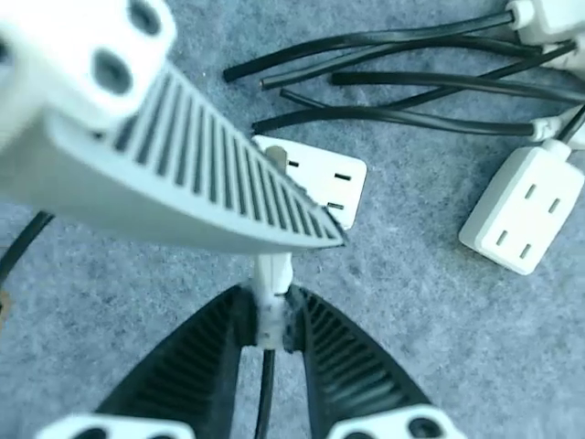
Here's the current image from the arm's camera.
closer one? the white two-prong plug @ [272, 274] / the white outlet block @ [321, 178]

That would be the white two-prong plug.

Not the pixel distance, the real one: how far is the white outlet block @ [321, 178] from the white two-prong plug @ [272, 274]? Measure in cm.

approx 6.4 centimetres

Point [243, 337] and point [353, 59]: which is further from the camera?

Point [353, 59] is more distant.

